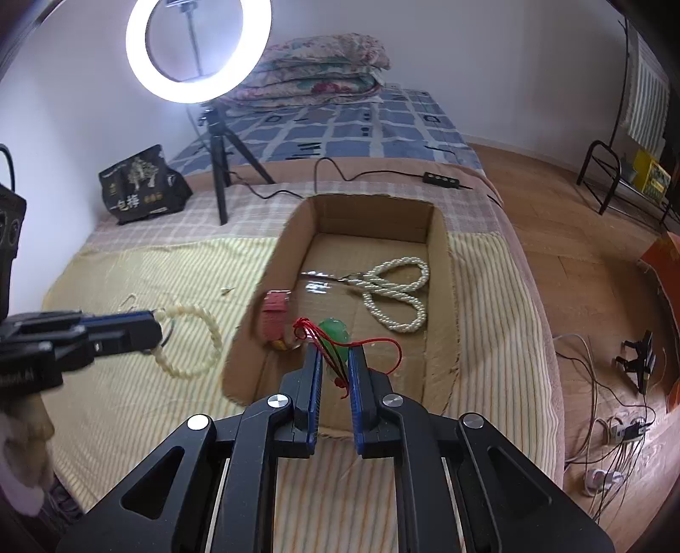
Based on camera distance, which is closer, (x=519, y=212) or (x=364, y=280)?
(x=364, y=280)

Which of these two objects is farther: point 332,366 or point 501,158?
point 501,158

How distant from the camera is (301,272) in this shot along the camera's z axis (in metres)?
0.317

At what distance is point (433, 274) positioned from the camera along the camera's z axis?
0.896 feet

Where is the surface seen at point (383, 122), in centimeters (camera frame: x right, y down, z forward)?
(15.8, -51.6, 72.1)

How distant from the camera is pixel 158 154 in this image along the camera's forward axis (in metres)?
0.378

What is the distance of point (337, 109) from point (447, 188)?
2.227 feet

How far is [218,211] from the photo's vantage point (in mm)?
415

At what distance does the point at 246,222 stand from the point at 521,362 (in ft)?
1.412

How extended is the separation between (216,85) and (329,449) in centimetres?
47.0

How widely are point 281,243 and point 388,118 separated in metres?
0.732

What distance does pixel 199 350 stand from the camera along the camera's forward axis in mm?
266

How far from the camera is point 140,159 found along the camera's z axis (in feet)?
1.244

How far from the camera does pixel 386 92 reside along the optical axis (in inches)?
41.03

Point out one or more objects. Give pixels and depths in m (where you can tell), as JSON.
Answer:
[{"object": "pearl rope necklace", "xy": [395, 294]}, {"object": "green jade pendant", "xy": [334, 332], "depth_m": 0.125}, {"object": "red small box", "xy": [274, 315], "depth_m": 0.219}]

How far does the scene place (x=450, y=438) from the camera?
0.203 feet

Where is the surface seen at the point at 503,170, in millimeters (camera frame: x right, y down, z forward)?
(908, -601, 1101)

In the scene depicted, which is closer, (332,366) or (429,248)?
(332,366)
